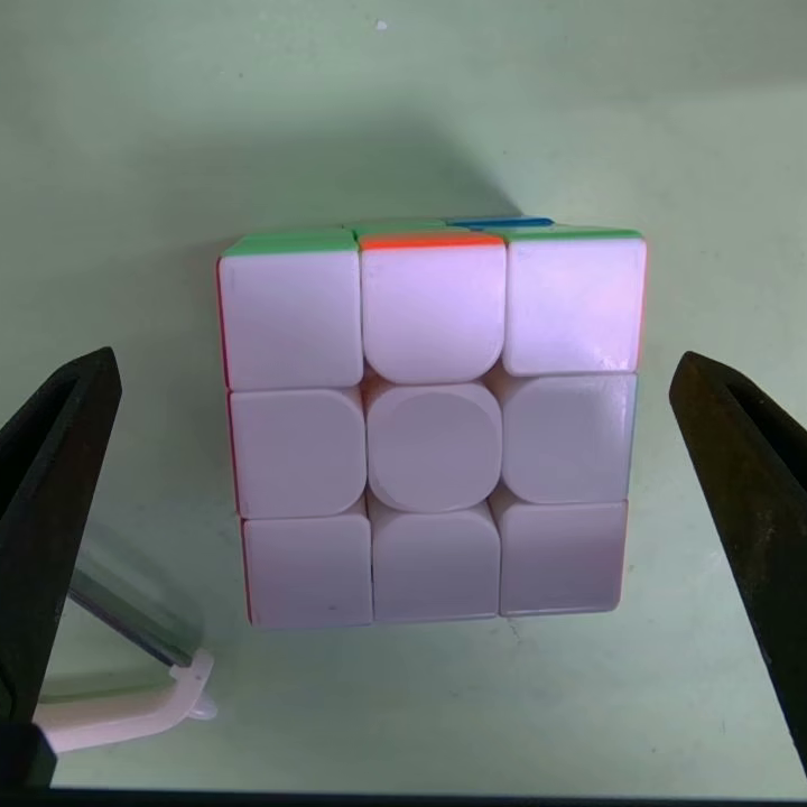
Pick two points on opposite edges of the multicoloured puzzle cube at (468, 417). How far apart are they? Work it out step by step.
Actual size ≈ 5.7 cm
Edges: (231, 431), (634, 408)
Size in the image = √((634 − 231)² + (431 − 408)²) = 404 px
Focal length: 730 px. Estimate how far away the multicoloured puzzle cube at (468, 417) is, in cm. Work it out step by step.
Distance from the camera = focal length × actual size ÷ size in the image = 730 × 5.7 ÷ 404 = 10.3 cm
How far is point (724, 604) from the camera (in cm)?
17.2
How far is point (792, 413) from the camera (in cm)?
15.9
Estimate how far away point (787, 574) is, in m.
0.086
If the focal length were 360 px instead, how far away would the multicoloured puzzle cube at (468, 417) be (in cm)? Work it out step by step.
Distance from the camera = focal length × actual size ÷ size in the image = 360 × 5.7 ÷ 404 = 5.1 cm
